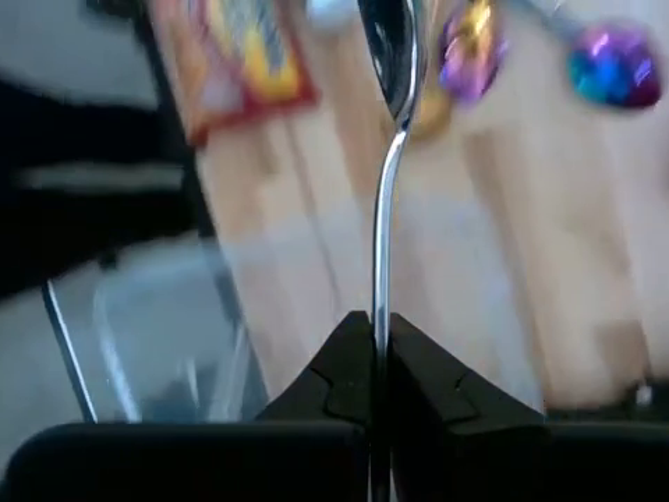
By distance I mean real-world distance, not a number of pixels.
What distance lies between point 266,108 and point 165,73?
11.9 centimetres

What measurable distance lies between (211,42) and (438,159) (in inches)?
7.65

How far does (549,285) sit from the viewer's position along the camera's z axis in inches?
12.98

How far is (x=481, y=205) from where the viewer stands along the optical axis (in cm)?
33.7

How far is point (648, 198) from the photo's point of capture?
0.975 ft

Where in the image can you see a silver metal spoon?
(383,84)

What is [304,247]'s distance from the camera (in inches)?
15.66

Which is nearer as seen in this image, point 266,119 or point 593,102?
point 593,102

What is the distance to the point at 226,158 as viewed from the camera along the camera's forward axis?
1.343 ft

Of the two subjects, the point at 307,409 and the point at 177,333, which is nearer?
the point at 307,409

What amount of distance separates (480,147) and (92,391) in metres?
1.90

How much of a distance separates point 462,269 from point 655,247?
0.13 m

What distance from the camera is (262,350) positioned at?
17.12 inches

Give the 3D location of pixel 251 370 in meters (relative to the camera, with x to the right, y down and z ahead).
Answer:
(-0.080, 0.115, 0.438)

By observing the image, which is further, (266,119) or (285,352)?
(285,352)

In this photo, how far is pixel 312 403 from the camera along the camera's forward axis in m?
0.06

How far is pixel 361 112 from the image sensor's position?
0.36 meters

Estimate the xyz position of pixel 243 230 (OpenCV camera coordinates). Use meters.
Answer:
(-0.084, -0.018, 0.418)
